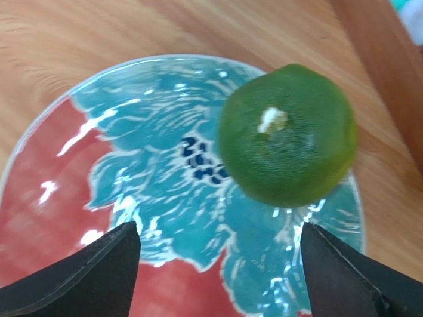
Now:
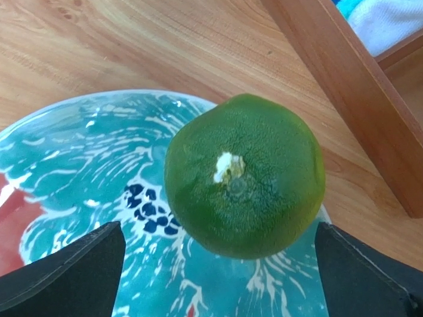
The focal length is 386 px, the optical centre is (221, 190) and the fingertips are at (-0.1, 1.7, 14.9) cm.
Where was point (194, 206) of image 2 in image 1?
[239, 151]
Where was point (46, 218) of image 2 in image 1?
[114, 155]
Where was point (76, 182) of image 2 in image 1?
[142, 129]
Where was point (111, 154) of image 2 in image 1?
[174, 108]
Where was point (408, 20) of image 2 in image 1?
out of view
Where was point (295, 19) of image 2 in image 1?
[350, 8]
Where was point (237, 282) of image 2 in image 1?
[267, 233]
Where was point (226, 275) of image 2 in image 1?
[258, 226]
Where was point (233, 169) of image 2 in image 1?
[276, 122]
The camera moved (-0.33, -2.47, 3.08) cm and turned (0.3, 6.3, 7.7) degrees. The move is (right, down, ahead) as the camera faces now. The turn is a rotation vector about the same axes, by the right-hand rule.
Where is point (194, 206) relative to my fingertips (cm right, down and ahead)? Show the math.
Same point in image 1: (239, 151)
Lens distortion: small
Corrected for the turn = (239, 151) rotated by (-0.3, -6.3, -7.7) degrees = (191, 154)
Parallax in y = 154 - 206 = -52 px
Pixels from centre = 154 - 190 = -36 px
Depth = (focal length * move down - pixels from centre * move ahead) / parallax = (386 * (-2.47) - (-36) * 3.08) / (-52) = (-953.42 - (-110.88)) / (-52) = -842.54 / (-52) = 16.2 cm
Right of the camera = (x - centre x) * depth / focal length = (194 - 221) * 16.2 / 386 = -1.1 cm
Down from the camera = (y - centre y) * depth / focal length = (206 - 190) * 16.2 / 386 = 0.7 cm
Offset = (right, down, depth) - fingertips = (-1.1, 0.7, 16.2) - (-0.1, 1.7, 14.9) = (-1.0, -1.0, 1.3) cm
Between the fingers? no
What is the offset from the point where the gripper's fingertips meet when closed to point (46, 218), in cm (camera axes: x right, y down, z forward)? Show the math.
Same point in image 1: (114, 155)
Lens distortion: small
Corrected for the turn = (114, 155) rotated by (-0.3, -6.3, -7.7) degrees = (63, 174)
Parallax in y = 174 - 218 = -44 px
Pixels from centre = 174 - 190 = -16 px
Depth = (focal length * move down - pixels from centre * move ahead) / parallax = (386 * (-2.47) - (-16) * 3.08) / (-44) = (-953.42 - (-49.28)) / (-44) = -904.14 / (-44) = 20.5 cm
Right of the camera = (x - centre x) * depth / focal length = (46 - 221) * 20.5 / 386 = -9.3 cm
Down from the camera = (y - centre y) * depth / focal length = (218 - 190) * 20.5 / 386 = 1.5 cm
Offset = (right, down, depth) - fingertips = (-9.3, 1.5, 20.5) - (-0.1, 1.7, 14.9) = (-9.2, -0.2, 5.6) cm
Between the fingers? no
